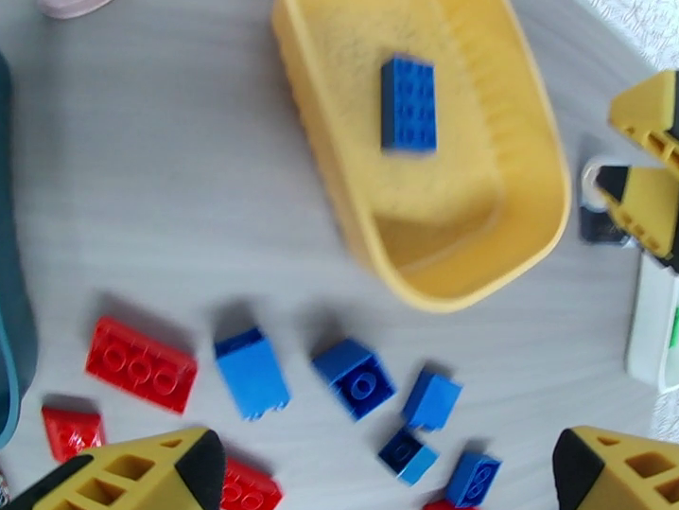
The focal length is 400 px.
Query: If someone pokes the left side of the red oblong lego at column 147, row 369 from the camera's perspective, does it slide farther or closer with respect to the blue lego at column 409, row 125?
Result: Closer
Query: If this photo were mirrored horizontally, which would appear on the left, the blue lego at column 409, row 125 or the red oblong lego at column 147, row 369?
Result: The blue lego
